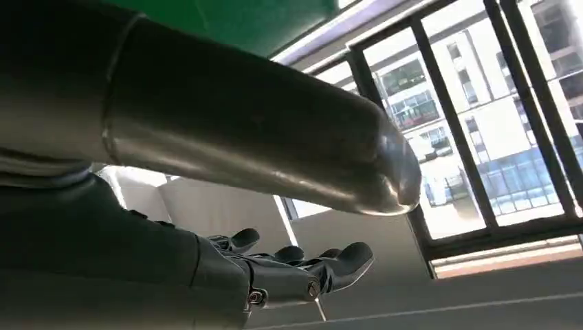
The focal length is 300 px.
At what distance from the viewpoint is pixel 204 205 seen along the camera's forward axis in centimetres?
268.4

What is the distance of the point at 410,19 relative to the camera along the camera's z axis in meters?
1.872

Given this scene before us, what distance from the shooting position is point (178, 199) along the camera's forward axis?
2809mm

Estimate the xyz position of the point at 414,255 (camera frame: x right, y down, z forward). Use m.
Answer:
(0.846, 0.608, 2.038)

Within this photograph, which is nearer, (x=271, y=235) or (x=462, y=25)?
(x=462, y=25)

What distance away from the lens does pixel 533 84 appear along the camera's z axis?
1.644 m

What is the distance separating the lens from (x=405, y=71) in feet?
6.376

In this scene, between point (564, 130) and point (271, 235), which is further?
point (271, 235)

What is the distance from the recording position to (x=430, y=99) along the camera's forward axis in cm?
190.7

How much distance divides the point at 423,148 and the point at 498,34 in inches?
29.69

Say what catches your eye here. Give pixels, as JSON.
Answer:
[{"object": "conveyor", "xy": [240, 20]}]

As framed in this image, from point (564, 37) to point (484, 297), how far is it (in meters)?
1.576

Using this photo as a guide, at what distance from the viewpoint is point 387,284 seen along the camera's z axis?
2.136 metres

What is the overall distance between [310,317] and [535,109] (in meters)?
2.088

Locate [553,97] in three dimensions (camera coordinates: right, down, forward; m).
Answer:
(1.437, -0.384, 1.616)

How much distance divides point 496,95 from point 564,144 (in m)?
0.435

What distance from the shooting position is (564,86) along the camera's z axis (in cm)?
159.6
